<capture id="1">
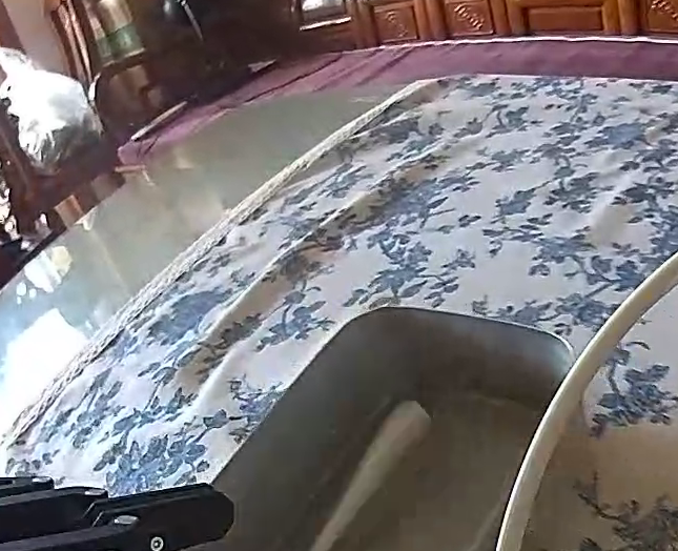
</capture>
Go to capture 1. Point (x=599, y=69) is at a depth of 101.3cm.
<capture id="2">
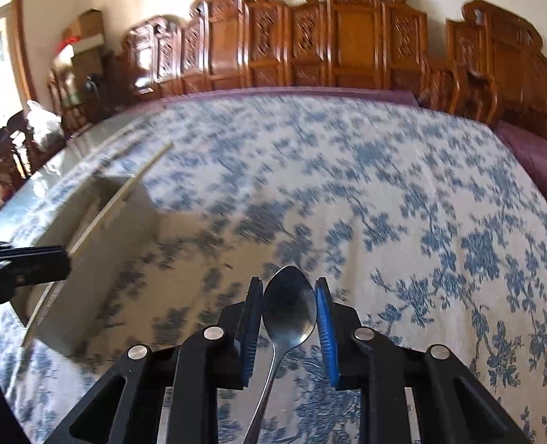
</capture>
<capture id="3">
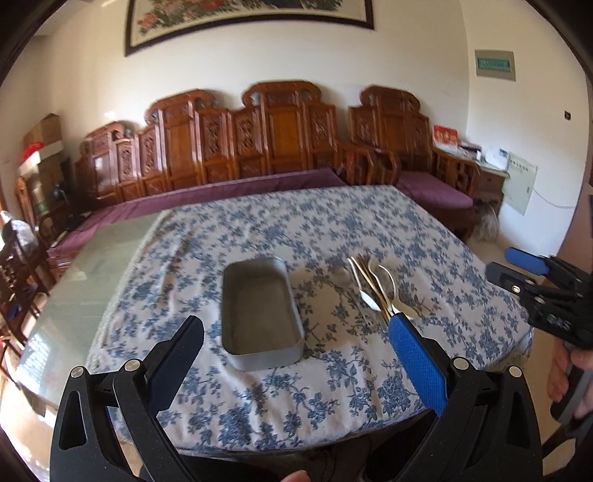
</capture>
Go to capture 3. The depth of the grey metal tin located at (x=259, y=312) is 40.5cm.
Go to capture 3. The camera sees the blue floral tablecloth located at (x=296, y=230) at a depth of 63.5cm.
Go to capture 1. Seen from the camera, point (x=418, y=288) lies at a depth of 41.9cm.
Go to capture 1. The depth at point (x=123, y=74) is 175.5cm.
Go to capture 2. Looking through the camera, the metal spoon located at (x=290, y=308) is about 10.9cm away.
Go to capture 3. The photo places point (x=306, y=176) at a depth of 131.8cm.
